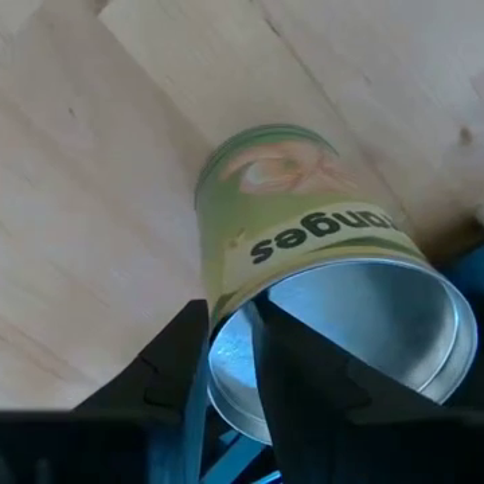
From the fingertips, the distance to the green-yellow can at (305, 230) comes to 2.6 cm.
